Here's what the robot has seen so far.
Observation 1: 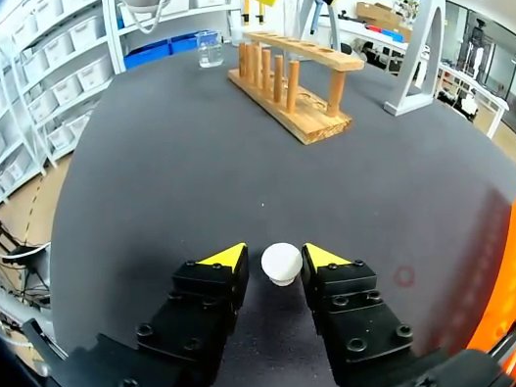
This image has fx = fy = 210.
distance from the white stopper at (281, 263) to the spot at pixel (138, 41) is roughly 248.3 centimeters
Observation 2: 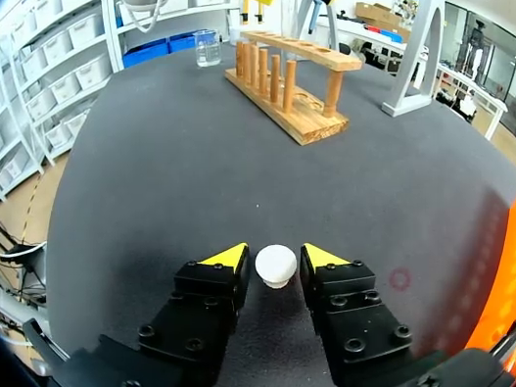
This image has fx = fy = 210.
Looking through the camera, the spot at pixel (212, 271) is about 9.3 centimeters away.
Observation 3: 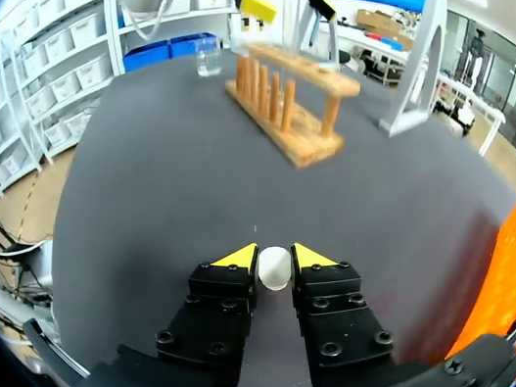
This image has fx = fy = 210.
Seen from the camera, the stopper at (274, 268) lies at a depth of 10.5 centimeters.
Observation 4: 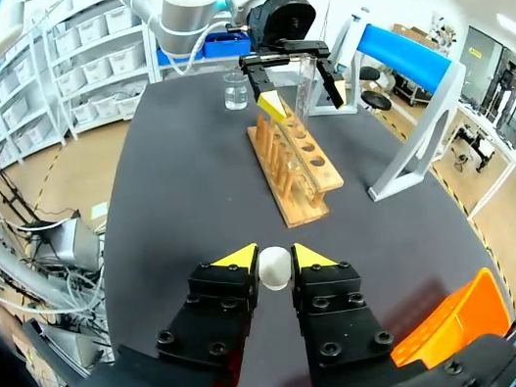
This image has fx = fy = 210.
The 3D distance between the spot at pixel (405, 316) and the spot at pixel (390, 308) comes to 3.1 centimeters.
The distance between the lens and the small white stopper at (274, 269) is 10.4 centimeters.
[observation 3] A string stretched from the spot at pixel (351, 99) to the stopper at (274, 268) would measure 35.4 centimeters.
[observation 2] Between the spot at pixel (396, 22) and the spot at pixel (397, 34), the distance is 94.1 centimeters.
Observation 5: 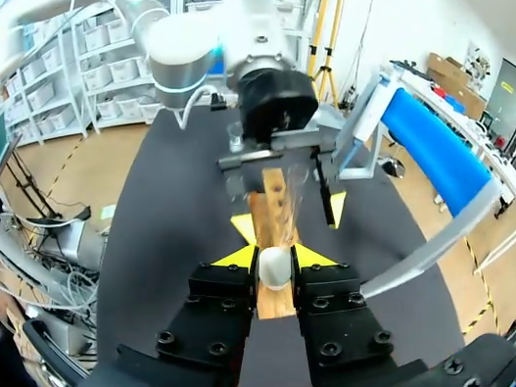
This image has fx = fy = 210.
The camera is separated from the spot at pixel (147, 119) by 172.8 centimeters.
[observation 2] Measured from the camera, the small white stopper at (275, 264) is 10.3 centimeters away.
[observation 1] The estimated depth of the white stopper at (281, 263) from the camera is 10.3 centimeters.
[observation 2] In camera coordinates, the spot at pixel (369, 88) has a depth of 30.3 centimeters.
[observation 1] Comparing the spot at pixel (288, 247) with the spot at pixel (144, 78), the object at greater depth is the spot at pixel (144, 78).
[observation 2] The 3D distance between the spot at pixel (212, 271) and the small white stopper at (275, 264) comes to 3.2 centimeters.
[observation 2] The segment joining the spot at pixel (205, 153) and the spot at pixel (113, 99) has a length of 33.8 centimeters.
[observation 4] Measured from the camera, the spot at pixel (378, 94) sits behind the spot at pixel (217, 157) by 119.4 centimeters.
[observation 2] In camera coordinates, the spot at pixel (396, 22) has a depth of 207.7 centimeters.
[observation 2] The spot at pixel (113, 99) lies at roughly 33.4 centimeters from the camera.
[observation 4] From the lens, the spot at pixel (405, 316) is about 20.0 centimeters away.
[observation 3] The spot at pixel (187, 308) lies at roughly 7.7 centimeters from the camera.
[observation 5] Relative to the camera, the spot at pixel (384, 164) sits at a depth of 169.9 centimeters.
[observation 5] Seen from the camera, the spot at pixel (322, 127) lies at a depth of 62.9 centimeters.
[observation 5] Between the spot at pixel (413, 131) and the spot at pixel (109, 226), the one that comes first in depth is the spot at pixel (413, 131).
